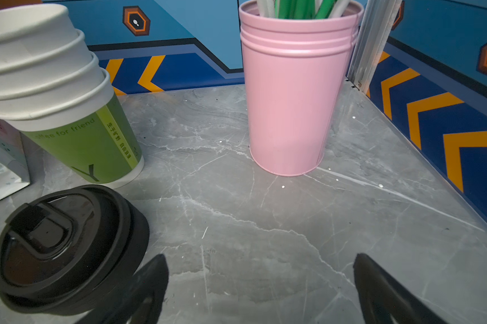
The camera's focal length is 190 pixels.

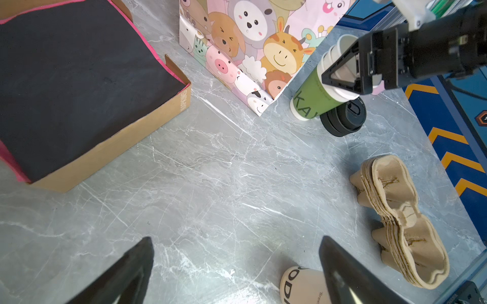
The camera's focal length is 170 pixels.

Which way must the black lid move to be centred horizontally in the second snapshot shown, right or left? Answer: left
